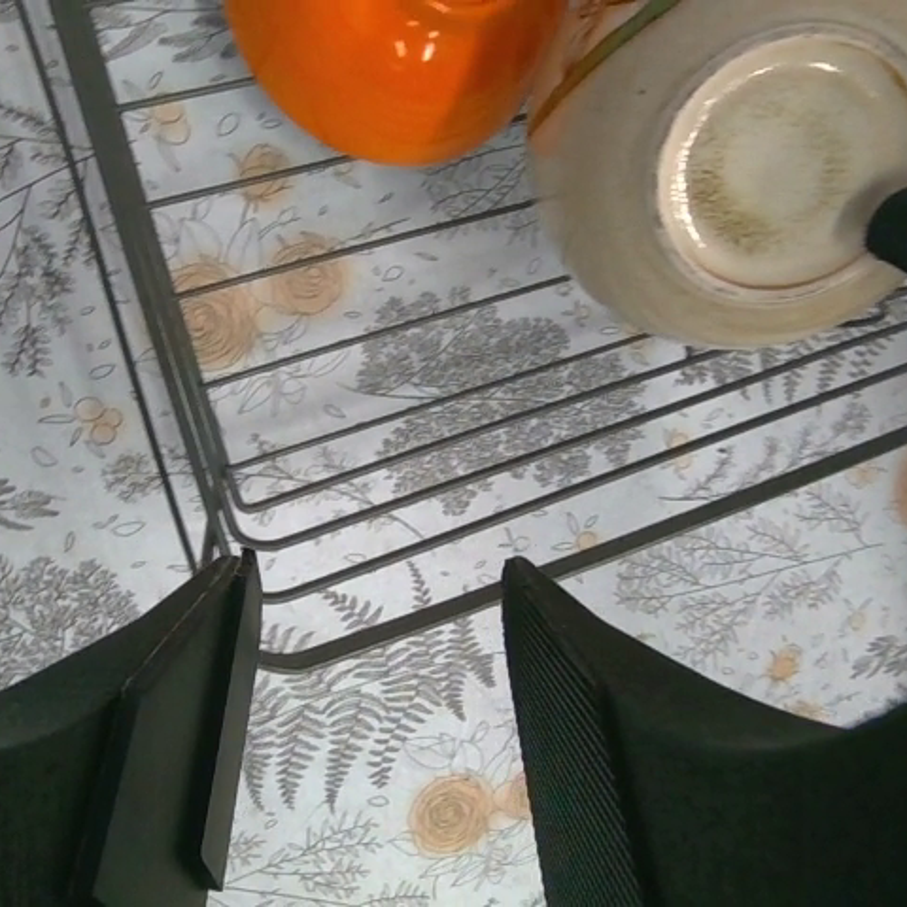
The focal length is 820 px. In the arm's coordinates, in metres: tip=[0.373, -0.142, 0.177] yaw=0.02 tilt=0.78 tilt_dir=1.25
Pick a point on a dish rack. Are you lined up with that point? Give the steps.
Dish rack: at (431, 420)
Going straight down, the gripper lands at: (243, 450)
Gap right in the picture ≈ 0.075 m
Gap up in the picture ≈ 0.009 m
Picture right, in the arm's axes = (cos(yaw), sin(yaw)) = (cos(0.02), sin(0.02)) = (1.000, 0.020)
Picture up, in the arm's axes = (-sin(yaw), cos(yaw)) = (-0.020, 1.000)
Move = gap right × picture right + gap up × picture up = 0.075 × (1.000, 0.020) + 0.009 × (-0.020, 1.000) = (0.075, 0.010) m
Goal = tip + move = (0.373, -0.142) + (0.075, 0.010) = (0.448, -0.132) m
Distance to move = √(0.075² + 0.010²) = 0.076 m
Lined up (within 0.02 m)? 0.076 ≥ 0.02, so no
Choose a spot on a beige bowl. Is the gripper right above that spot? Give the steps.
Beige bowl: at (735, 118)
Going straight down, the gripper lands at: (243, 450)
Gap right in the picture ≈ 0.085 m
Gap up in the picture ≈ 0.088 m
Picture right, in the arm's axes = (cos(yaw), sin(yaw)) = (cos(0.02), sin(0.02)) = (1.000, 0.020)
Picture up, in the arm's axes = (-sin(yaw), cos(yaw)) = (-0.020, 1.000)
Move = gap right × picture right + gap up × picture up = 0.085 × (1.000, 0.020) + 0.088 × (-0.020, 1.000) = (0.083, 0.090) m
Goal = tip + move = (0.373, -0.142) + (0.083, 0.090) = (0.456, -0.052) m
Distance to move = √(0.083² + 0.090²) = 0.122 m
Lined up (within 0.02 m)? 0.122 ≥ 0.02, so no
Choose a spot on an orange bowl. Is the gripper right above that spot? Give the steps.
Orange bowl: at (397, 76)
Going straight down, the gripper lands at: (243, 450)
Gap right in the picture ≈ 0.038 m
Gap up in the picture ≈ 0.118 m
Picture right, in the arm's axes = (cos(yaw), sin(yaw)) = (cos(0.02), sin(0.02)) = (1.000, 0.020)
Picture up, in the arm's axes = (-sin(yaw), cos(yaw)) = (-0.020, 1.000)
Move = gap right × picture right + gap up × picture up = 0.038 × (1.000, 0.020) + 0.118 × (-0.020, 1.000) = (0.036, 0.119) m
Goal = tip + move = (0.373, -0.142) + (0.036, 0.119) = (0.409, -0.023) m
Distance to move = √(0.036² + 0.119²) = 0.124 m
Lined up (within 0.02 m)? 0.124 ≥ 0.02, so no
